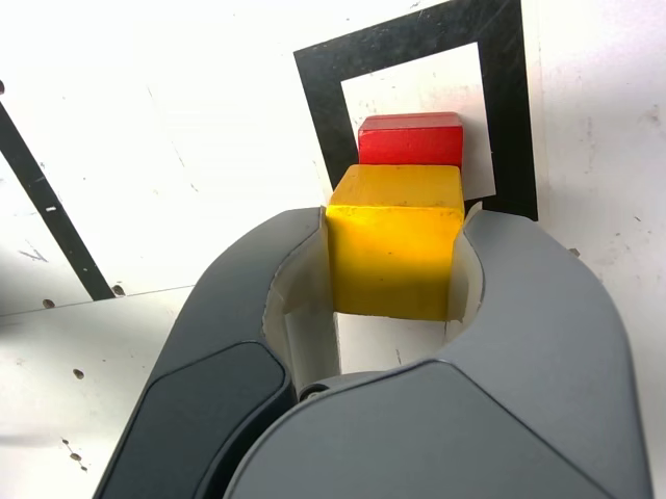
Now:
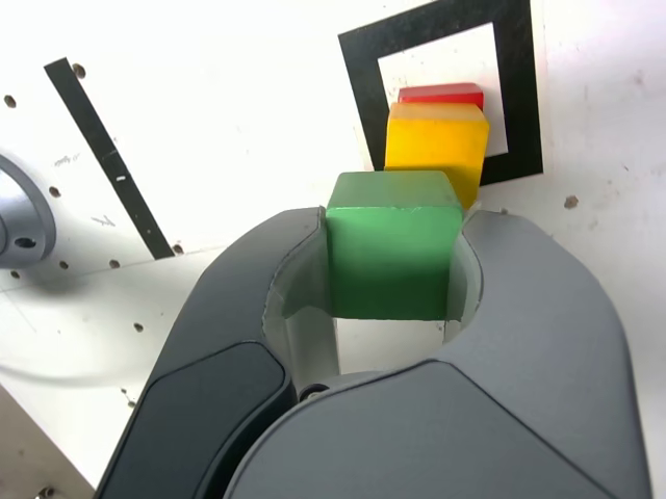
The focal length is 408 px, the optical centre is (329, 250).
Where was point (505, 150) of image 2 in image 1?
[492, 192]
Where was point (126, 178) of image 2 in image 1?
[57, 209]
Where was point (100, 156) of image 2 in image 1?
[26, 183]
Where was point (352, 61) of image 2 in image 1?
[310, 84]
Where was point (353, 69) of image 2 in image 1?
[312, 92]
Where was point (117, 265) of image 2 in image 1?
[51, 305]
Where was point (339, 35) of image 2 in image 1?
[295, 53]
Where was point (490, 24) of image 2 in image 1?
[475, 44]
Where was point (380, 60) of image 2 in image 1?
[344, 83]
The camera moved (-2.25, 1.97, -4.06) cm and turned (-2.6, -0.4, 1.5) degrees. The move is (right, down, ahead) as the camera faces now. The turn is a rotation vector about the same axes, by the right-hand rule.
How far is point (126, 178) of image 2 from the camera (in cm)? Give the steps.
In image 1: (57, 209)
Lens distortion: small
Without the rotation = (57, 209) rotated by (2.6, 0.4, -1.5) degrees = (58, 198)
Parallax in x = 58 - 126 = -68 px
Pixels from centre = 58 - 329 = -271 px
Depth = (focal length · move right - pixels from centre · move ahead) / parallax = (408 · (-2.25) - (-271) · (-4.06)) / (-68) = (-918 - 1100.26) / (-68) = -2018.26 / (-68) = 29.7 cm
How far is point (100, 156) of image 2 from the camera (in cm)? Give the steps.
In image 1: (26, 183)
Lens distortion: small
Without the rotation = (26, 183) rotated by (2.6, 0.4, -1.5) degrees = (26, 172)
Parallax in x = 26 - 100 = -74 px
Pixels from centre = 26 - 329 = -303 px
Depth = (focal length · move right - pixels from centre · move ahead) / parallax = (408 · (-2.25) - (-303) · (-4.06)) / (-74) = (-918 - 1230.18) / (-74) = -2148.18 / (-74) = 29.0 cm
